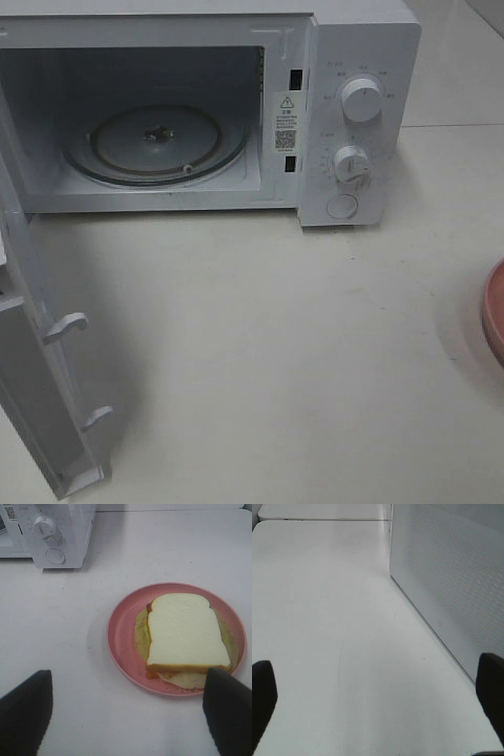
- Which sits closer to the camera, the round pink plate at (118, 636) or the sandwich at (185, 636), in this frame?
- the sandwich
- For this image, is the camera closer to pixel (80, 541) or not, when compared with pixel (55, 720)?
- nope
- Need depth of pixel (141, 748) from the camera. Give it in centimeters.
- about 33.1 cm
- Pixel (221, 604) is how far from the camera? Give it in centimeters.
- about 43.6 cm
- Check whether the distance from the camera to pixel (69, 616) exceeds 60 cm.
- nope
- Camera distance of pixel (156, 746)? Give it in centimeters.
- about 33.2 cm
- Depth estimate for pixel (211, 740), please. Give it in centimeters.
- about 33.3 cm
